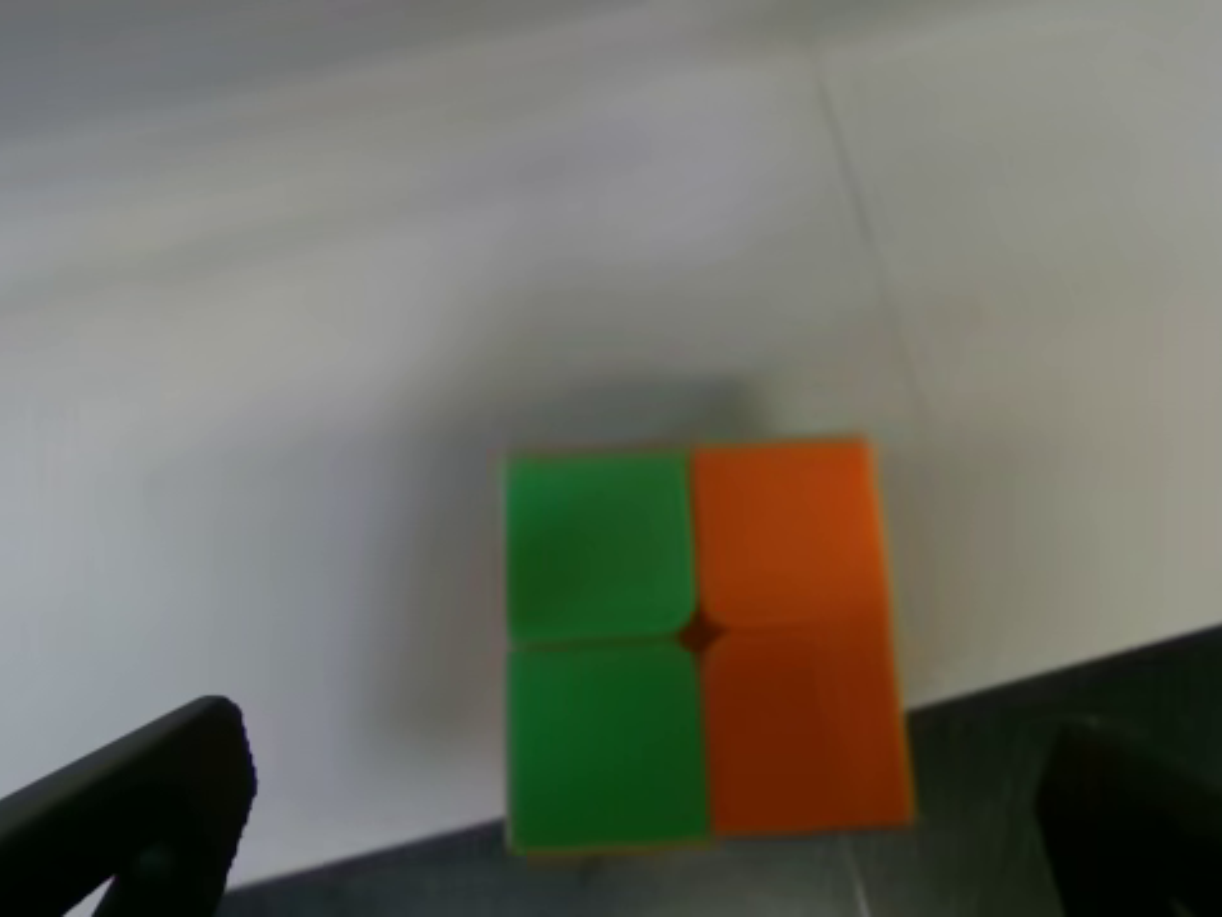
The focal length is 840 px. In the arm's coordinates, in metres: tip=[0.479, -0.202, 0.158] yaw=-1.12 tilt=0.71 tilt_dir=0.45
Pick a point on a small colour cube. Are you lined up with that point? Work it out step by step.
Small colour cube: pixel (630, 793)
Spot straight below the gripper: (646, 695)
Error right in the picture ~ -0.002 m
Error up in the picture ~ -0.010 m
Picture right, in the arm's axes = (cos(yaw), sin(yaw)) = (cos(-1.12), sin(-1.12)) = (0.436, -0.900)
Picture up, in the arm's axes = (-sin(yaw), cos(yaw)) = (0.900, 0.436)
Move = error right * picture right + error up * picture up = -0.002 * (0.436, -0.900) + (-0.010) * (0.900, 0.436) = (-0.010, -0.003) m
Target = tip + move = (0.479, -0.202) + (-0.010, -0.003) = (0.469, -0.205) m
Length of the move = sqrt((-0.010)**2 + (-0.003)**2) = 0.010 m
Lined up (within 0.02 m)? 0.010 < 0.02, so yes
